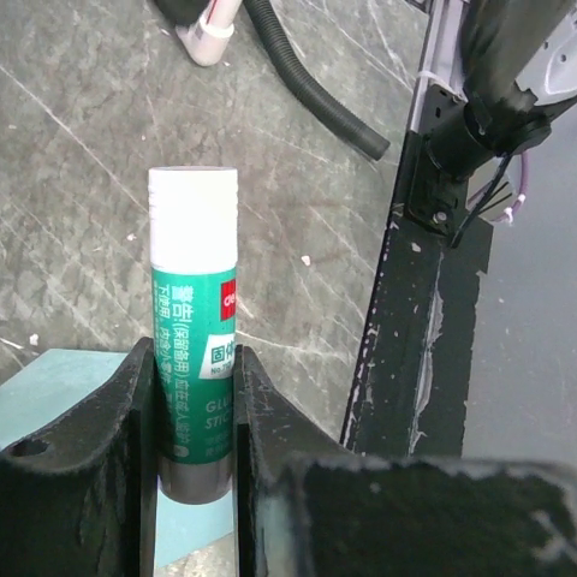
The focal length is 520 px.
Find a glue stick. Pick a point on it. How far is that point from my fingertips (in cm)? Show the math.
Where the fingertips would meet: pixel (203, 353), depth ~ 14.9 cm
Glue stick: pixel (192, 191), depth ~ 10.7 cm
Ahead = object depth - fingertip depth = 10.7 - 14.9 = -4.2 cm
Right of the fingertips ~ 0.0 cm
Down from the fingertips ~ -3.8 cm
Total distance = sqrt(ahead**2 + right**2 + down**2) = sqrt((-4.2)**2 + 0.0**2 + (-3.8)**2) = 5.7 cm
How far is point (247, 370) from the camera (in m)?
0.117
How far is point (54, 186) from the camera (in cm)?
41.6
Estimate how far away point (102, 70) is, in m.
0.469
